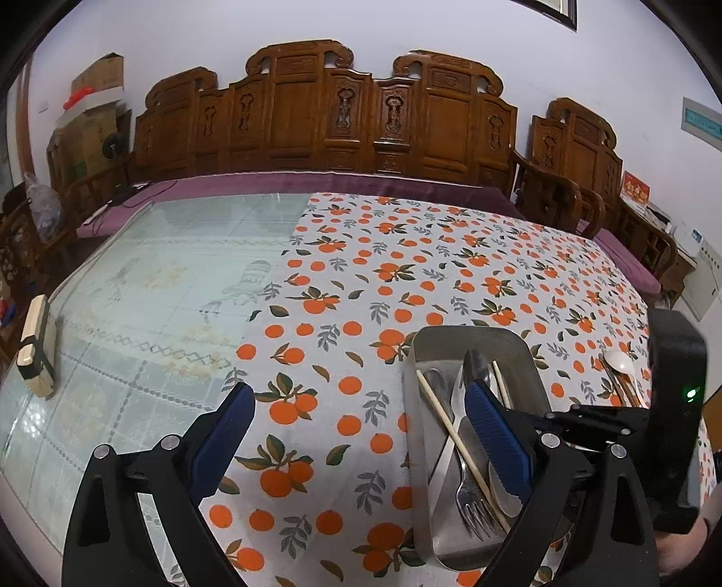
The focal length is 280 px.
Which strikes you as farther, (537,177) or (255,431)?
(537,177)

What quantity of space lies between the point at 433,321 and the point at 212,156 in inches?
54.80

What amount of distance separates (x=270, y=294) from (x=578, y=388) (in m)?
0.417

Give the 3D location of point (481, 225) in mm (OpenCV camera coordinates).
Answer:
(268, -181, 557)

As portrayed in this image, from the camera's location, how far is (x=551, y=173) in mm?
733

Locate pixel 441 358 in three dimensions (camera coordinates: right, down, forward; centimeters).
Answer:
(8.4, 5.4, 27.9)

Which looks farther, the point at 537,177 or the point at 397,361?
the point at 537,177

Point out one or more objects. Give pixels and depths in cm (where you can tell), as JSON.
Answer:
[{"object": "wooden brush", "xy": [36, 348]}, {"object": "white spoon", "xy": [621, 361]}, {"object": "fork", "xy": [472, 501], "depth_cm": 17.6}, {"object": "tray", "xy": [433, 348], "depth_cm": 26.8}, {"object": "chopstick", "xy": [451, 434], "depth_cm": 21.1}]

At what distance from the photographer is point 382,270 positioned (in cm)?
40.1

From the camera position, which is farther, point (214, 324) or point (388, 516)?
point (214, 324)

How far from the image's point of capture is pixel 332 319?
324 mm

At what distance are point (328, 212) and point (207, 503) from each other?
0.520m

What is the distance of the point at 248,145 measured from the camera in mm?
1095

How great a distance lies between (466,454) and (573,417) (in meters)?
0.096

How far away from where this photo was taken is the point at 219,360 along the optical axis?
0.895 ft

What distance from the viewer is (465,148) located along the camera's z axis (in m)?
1.058

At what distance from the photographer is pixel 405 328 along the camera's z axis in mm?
320

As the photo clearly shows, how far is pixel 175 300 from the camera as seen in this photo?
1.102 ft
